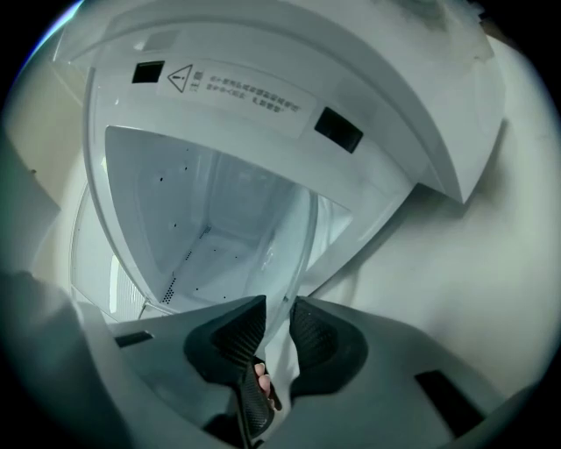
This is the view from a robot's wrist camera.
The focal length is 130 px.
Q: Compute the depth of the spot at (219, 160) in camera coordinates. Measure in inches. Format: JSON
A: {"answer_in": 10.3}
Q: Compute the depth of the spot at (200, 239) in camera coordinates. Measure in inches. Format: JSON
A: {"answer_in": 13.4}
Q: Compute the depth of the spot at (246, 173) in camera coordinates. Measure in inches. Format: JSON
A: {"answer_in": 11.0}
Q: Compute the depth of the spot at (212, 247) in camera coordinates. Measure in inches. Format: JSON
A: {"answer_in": 13.7}
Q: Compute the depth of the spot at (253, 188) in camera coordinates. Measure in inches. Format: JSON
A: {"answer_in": 11.9}
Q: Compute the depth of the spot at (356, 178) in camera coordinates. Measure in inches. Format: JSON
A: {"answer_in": 2.6}
